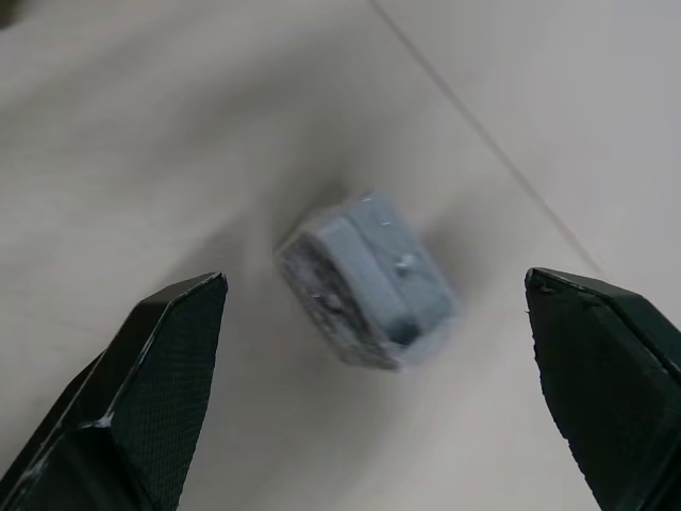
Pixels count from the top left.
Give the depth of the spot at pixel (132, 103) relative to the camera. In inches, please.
5.0
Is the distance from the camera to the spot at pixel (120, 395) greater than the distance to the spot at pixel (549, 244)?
No.
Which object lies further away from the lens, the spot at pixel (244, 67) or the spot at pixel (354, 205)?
spot at pixel (244, 67)
